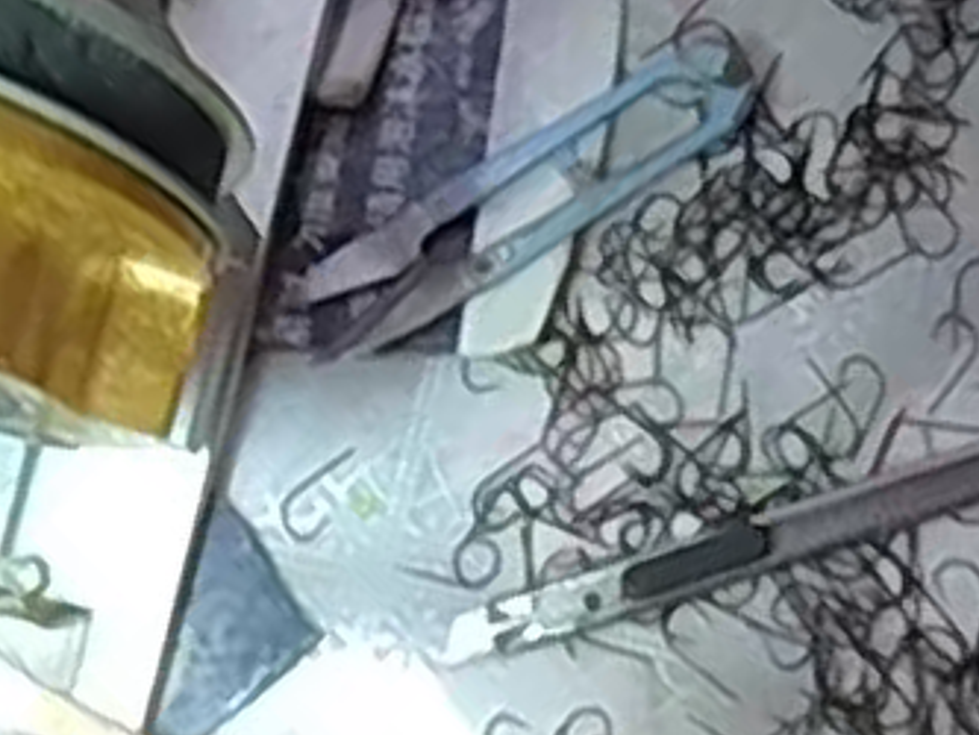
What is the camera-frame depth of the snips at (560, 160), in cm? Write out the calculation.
Edges: (283, 348), (746, 59)
Actual span across the view ≈ 10.8 cm
Span in pixels = √((746 − 283)² + (348 − 59)²) = 546 px
Focal length ≈ 1810 px
Depth = focal length × actual span / span in pixels = 1810 × 10.8 / 546 = 35.8 cm
